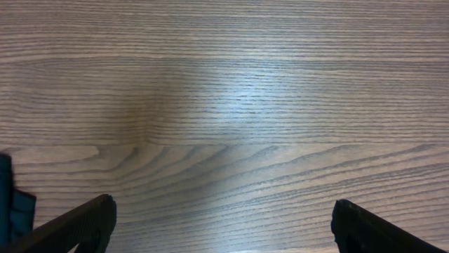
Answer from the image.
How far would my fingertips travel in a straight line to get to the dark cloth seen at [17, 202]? About 241 millimeters.
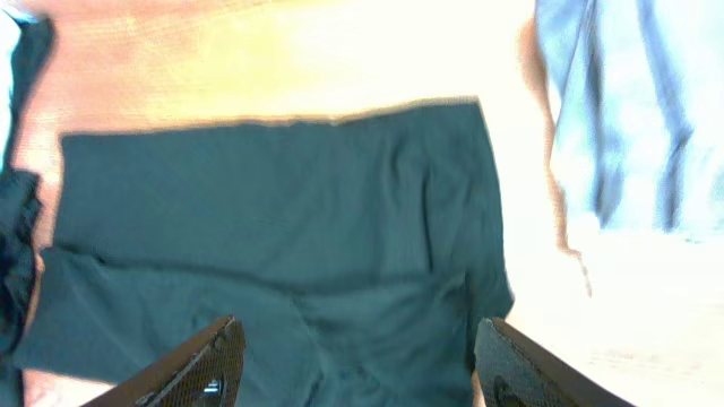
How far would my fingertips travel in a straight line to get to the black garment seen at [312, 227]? About 302 millimeters.
